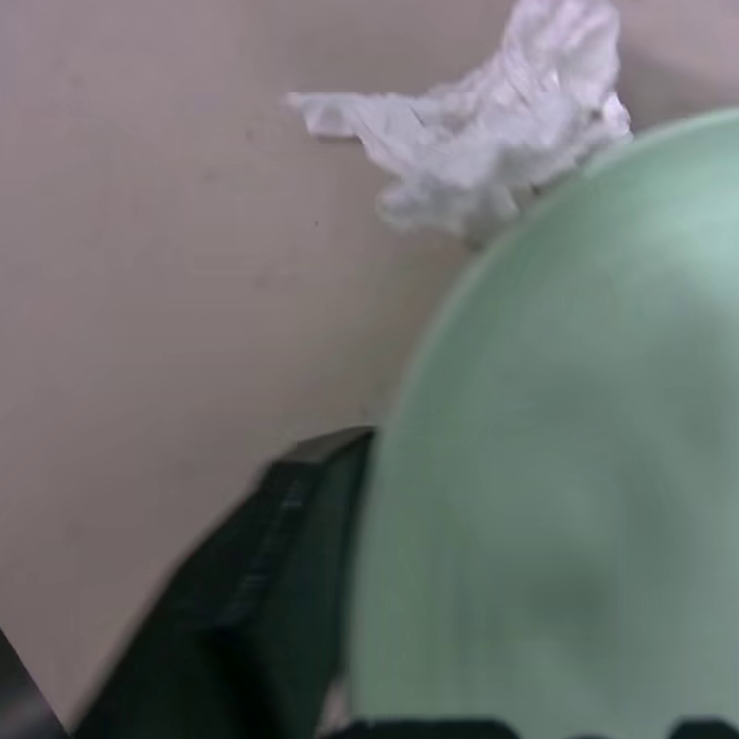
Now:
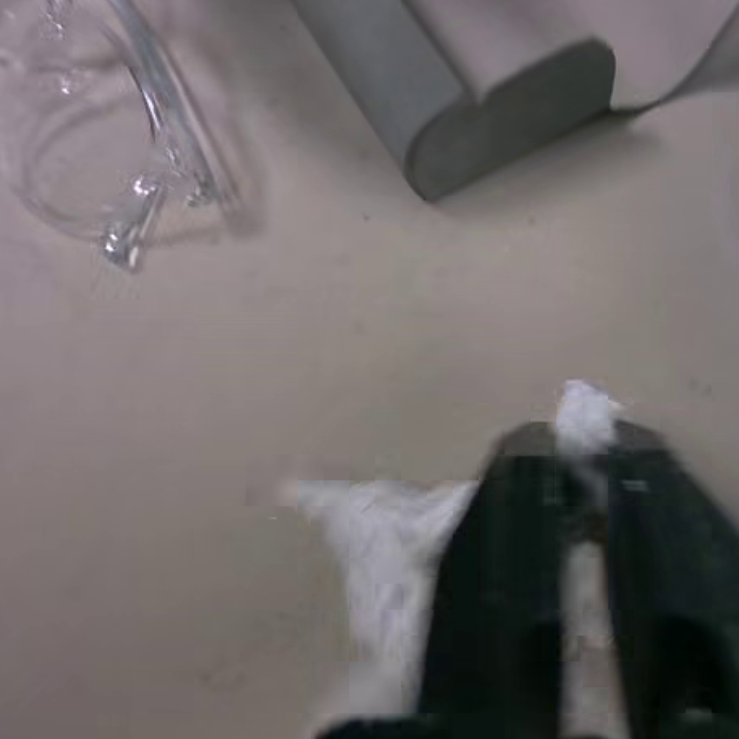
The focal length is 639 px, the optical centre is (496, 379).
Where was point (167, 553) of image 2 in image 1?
[182, 212]
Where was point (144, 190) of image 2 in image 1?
out of view
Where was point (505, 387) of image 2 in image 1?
[459, 19]
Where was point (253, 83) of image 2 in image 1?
out of view
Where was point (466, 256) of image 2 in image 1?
out of view
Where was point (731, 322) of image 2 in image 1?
out of view
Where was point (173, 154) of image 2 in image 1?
out of view
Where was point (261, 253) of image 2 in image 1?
out of view
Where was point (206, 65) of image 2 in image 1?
out of view
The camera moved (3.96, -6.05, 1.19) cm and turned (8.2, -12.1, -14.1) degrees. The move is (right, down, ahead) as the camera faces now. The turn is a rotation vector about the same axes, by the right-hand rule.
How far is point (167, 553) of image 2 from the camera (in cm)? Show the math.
Match in image 1: (182, 212)
Lens distortion: small
Corrected for the turn = (182, 212) rotated by (-8.2, 12.1, 14.1) degrees = (375, 266)
Parallax in y = 266 - 553 = -287 px
Pixels from centre = 266 - 379 = -113 px
Depth = (focal length × move down - pixels from centre × move ahead) / parallax = (639 × (-6.05) - (-113) × 1.19) / (-287) = (-3865.95 - (-134.47)) / (-287) = -3731.48 / (-287) = 13.0 cm
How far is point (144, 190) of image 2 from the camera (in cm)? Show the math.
Match in image 1: out of view, so can't triangulate
Estimated depth ≈ 15.8 cm
